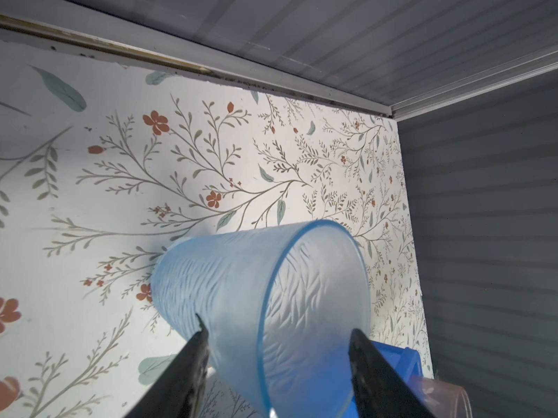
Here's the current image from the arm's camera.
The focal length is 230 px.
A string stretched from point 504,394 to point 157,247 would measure 902 millimetres.
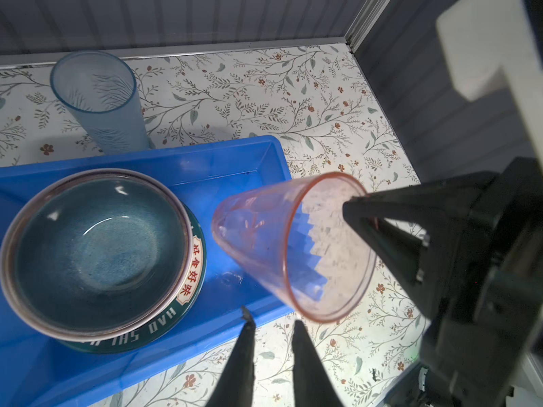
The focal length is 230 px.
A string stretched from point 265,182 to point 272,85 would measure 240 millimetres.
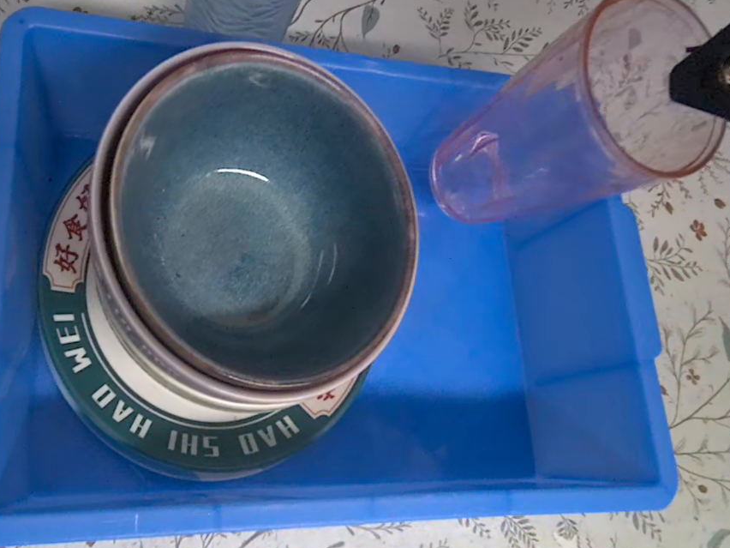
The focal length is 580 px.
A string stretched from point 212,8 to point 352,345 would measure 220 millimetres.
